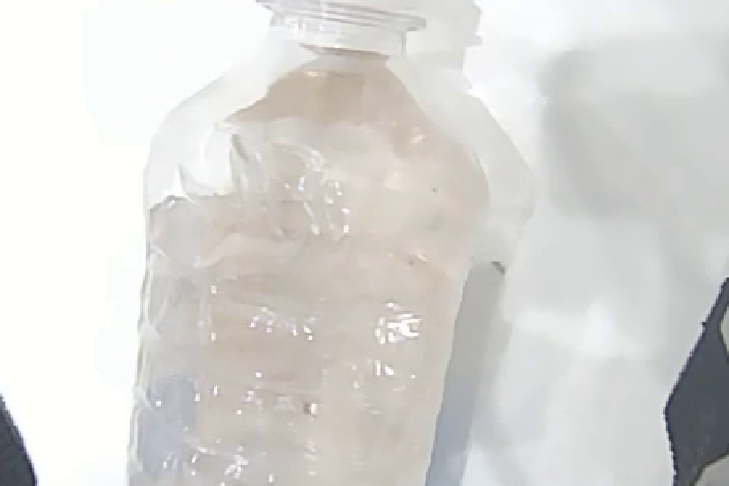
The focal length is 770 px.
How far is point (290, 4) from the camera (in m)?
0.134
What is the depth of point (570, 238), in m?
0.172
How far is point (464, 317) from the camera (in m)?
0.184
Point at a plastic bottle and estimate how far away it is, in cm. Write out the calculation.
Pixel: (316, 216)
Opposite edges: (146, 277), (448, 341)
Size in the image = √((448 − 146)² + (341 − 277)²) = 309 px
Actual size ≈ 6.0 cm
Depth = focal length × actual size / size in the image = 770 × 6.0 / 309 = 15.0 cm
